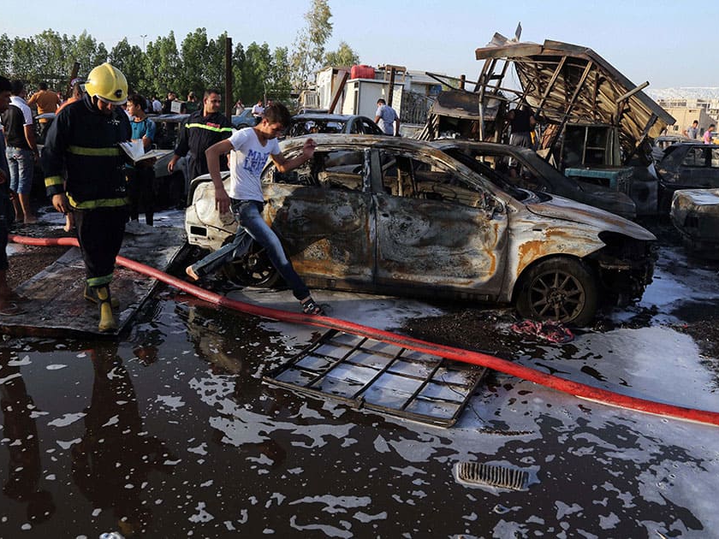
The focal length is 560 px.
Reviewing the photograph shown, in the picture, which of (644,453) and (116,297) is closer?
(644,453)

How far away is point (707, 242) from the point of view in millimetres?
7744

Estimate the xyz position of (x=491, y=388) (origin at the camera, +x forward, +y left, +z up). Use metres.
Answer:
(3.93, -0.92, -0.83)

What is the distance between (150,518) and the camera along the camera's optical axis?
253 cm

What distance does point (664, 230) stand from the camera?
34.1ft

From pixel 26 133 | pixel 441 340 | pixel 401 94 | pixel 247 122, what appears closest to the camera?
pixel 441 340

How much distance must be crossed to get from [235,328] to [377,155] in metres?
2.04

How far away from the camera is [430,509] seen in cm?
270

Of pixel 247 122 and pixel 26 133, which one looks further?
pixel 247 122

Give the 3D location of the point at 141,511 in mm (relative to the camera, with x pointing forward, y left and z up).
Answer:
(2578, 1004, -1113)

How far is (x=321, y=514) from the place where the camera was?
8.63 ft

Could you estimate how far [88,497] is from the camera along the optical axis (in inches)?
104

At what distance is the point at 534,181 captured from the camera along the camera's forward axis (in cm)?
764

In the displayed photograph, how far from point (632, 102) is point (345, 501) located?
988cm

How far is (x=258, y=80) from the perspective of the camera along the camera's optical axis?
53163 mm

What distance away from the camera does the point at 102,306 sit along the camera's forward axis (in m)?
4.38

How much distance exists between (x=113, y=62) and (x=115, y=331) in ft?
191

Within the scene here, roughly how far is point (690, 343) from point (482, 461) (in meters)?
2.98

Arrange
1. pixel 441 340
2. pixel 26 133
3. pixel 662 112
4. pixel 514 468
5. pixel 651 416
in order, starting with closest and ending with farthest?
1. pixel 514 468
2. pixel 651 416
3. pixel 441 340
4. pixel 26 133
5. pixel 662 112

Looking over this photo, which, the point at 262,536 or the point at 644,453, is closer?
the point at 262,536

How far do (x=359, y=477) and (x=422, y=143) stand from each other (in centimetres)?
341

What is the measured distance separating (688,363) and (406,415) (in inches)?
104

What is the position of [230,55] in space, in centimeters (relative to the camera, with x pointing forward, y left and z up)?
(1036, 238, 396)
